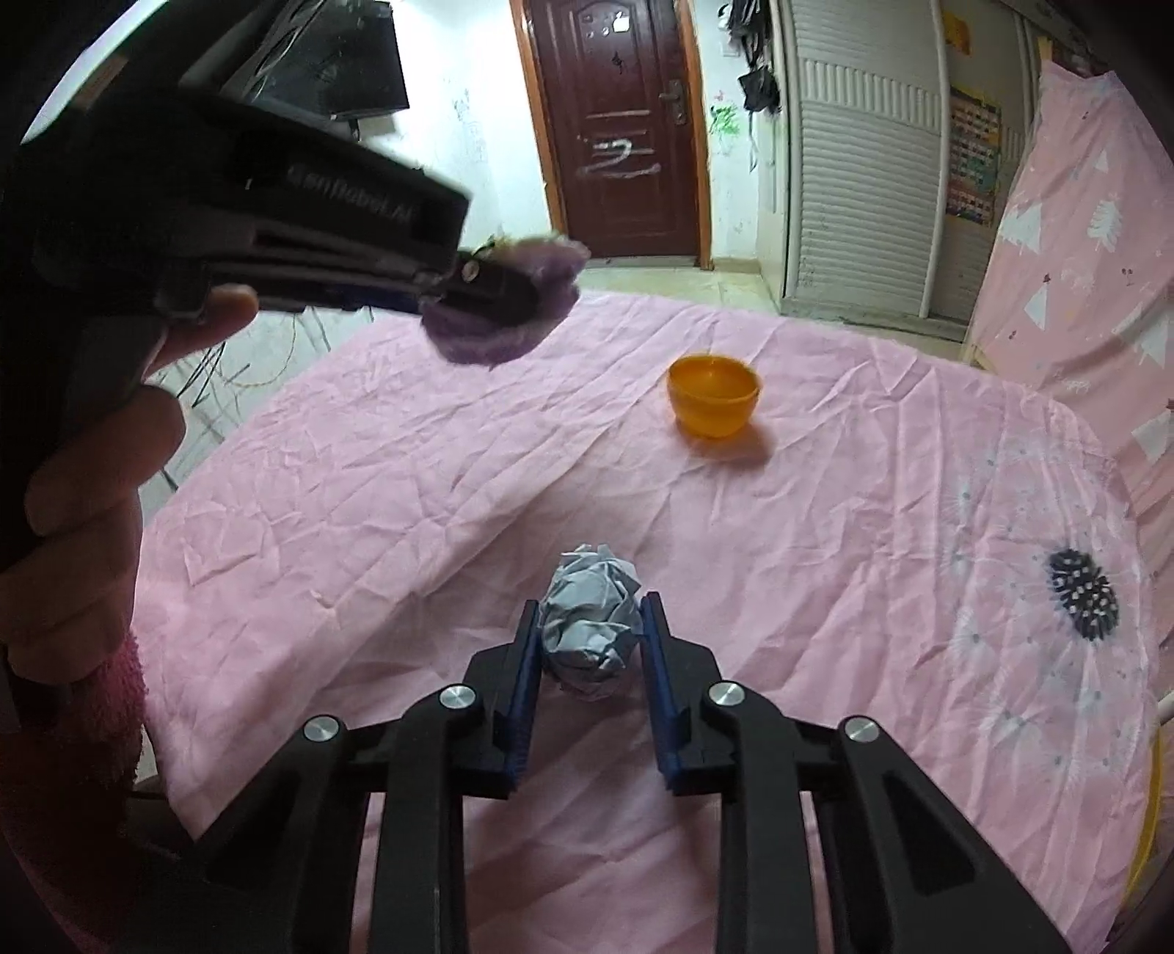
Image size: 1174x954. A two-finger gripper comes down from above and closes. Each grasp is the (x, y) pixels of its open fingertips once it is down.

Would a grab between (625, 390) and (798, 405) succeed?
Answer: Yes

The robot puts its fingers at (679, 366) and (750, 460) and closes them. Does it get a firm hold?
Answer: Yes

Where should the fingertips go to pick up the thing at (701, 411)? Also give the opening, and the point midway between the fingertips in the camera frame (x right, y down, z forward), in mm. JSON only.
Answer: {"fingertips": [[643, 401], [781, 413]], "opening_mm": 64, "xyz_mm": [55, -42, 195]}

